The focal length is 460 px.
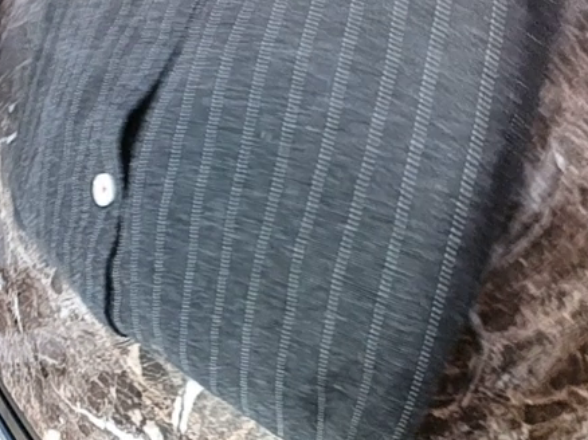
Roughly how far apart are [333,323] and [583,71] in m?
0.087

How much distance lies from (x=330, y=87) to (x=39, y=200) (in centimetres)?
14.4

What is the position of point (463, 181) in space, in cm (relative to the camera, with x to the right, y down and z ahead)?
(3.3, -0.8, 8.6)

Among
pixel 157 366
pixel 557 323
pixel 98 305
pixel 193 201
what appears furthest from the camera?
pixel 157 366

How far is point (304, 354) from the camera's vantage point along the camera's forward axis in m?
0.109

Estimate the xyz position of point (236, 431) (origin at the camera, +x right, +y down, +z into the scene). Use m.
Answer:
(-0.021, 0.076, 0.153)

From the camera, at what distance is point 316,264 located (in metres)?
0.106

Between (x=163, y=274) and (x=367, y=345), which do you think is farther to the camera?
(x=163, y=274)

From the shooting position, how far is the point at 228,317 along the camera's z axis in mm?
121

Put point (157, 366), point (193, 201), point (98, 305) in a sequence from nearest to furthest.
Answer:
point (193, 201) < point (98, 305) < point (157, 366)

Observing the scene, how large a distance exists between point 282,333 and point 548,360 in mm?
67

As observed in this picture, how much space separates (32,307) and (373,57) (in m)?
0.267

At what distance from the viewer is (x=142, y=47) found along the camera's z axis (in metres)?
0.147

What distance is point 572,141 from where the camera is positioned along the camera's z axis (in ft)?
0.310

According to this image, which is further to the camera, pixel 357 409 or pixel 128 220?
pixel 128 220

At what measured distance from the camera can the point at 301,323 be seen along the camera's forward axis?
109 millimetres

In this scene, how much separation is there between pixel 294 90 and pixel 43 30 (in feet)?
0.597

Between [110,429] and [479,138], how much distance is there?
0.711 feet

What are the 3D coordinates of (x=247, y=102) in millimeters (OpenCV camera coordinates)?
(-12, -30, 113)

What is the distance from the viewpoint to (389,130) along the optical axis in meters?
0.093

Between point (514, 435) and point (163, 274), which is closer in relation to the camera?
point (514, 435)

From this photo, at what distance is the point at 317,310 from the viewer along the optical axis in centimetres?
10.6

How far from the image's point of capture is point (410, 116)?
0.091 m
